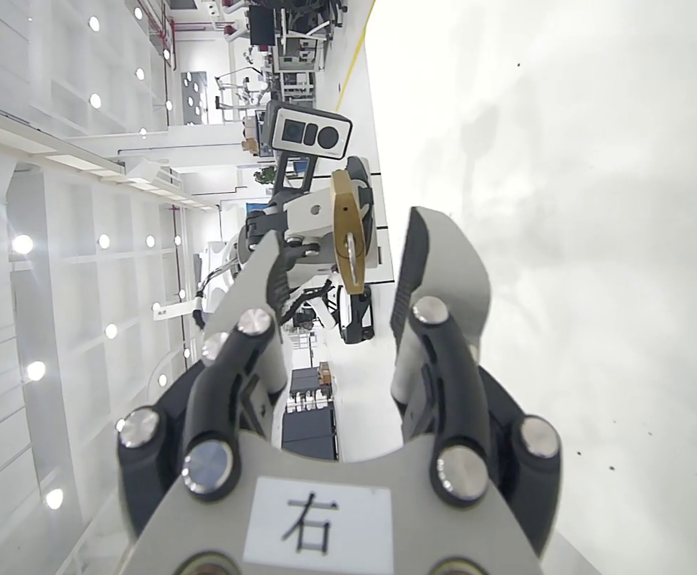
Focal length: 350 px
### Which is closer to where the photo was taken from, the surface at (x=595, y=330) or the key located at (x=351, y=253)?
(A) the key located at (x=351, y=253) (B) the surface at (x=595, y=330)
(A)

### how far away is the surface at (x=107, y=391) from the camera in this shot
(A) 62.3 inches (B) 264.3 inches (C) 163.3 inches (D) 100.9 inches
(C)

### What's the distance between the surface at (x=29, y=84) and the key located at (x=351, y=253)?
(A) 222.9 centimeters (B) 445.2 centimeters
(B)

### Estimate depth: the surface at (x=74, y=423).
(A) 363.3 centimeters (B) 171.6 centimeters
(A)

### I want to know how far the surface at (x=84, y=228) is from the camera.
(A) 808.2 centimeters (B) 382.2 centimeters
(B)

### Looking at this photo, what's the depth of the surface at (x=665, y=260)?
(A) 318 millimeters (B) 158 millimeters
(B)

